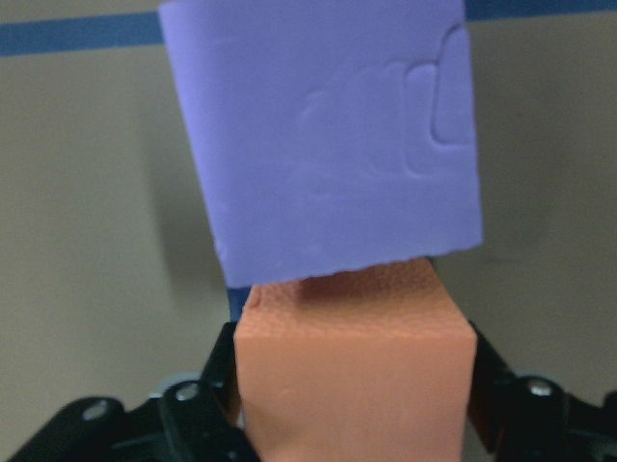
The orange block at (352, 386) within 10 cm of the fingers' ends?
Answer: Yep
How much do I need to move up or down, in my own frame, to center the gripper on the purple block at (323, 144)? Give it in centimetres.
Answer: Up 6.8 cm
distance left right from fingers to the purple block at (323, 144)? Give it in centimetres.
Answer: Left 0.9 cm
